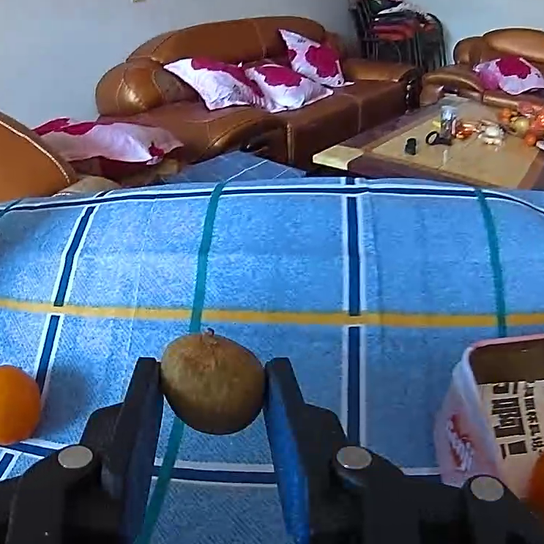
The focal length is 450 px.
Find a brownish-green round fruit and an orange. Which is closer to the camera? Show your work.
Brownish-green round fruit: at (213, 383), depth ≈ 10.8 cm
Orange: at (6, 399), depth ≈ 19.0 cm
Compare the depths: 10.8 < 19.0
Answer: brownish-green round fruit
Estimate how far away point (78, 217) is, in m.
0.277
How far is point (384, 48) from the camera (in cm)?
333.1
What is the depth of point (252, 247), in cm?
24.1
